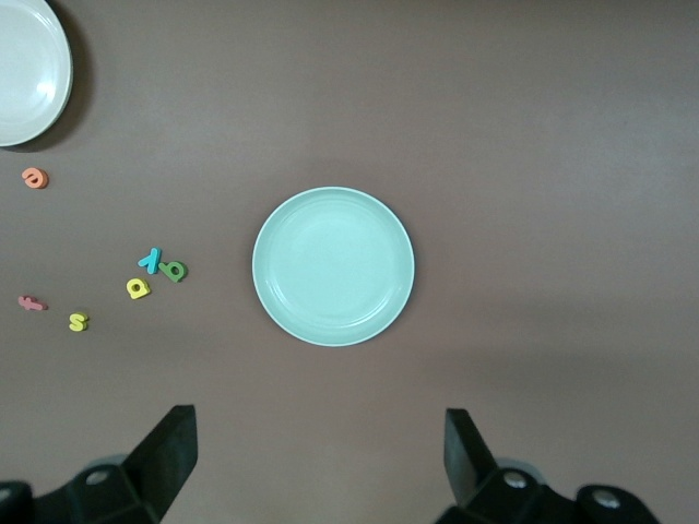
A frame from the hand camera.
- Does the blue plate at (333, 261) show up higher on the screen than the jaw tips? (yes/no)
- yes
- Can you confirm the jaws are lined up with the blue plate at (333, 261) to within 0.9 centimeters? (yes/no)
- no
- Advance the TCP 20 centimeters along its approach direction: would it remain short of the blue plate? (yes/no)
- yes
